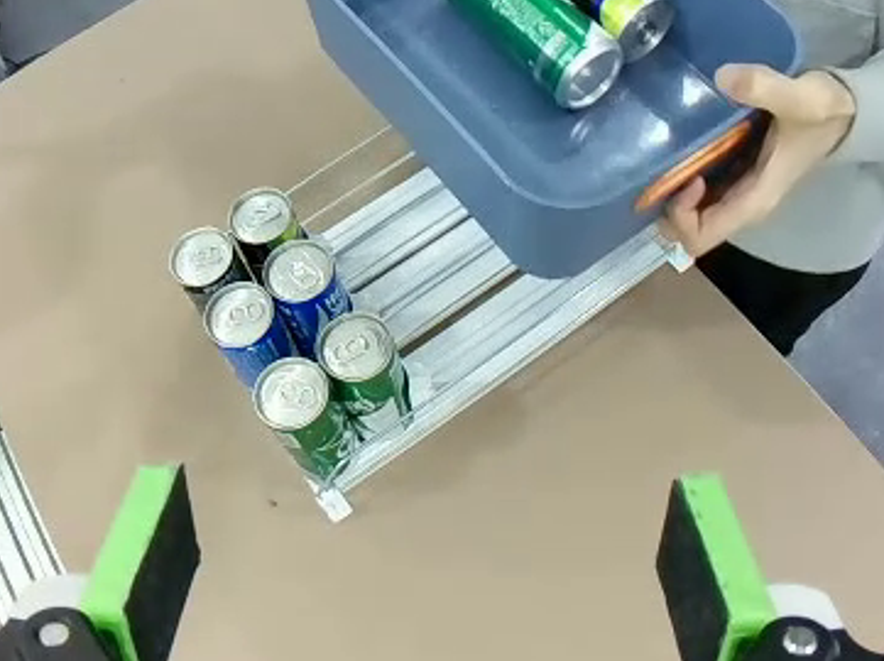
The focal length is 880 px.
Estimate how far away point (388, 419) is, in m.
0.671
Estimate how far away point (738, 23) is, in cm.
49.3
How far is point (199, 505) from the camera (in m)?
0.692
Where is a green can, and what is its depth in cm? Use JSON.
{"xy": [297, 407], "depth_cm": 57.7}
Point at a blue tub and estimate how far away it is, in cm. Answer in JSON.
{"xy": [574, 214], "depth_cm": 43.6}
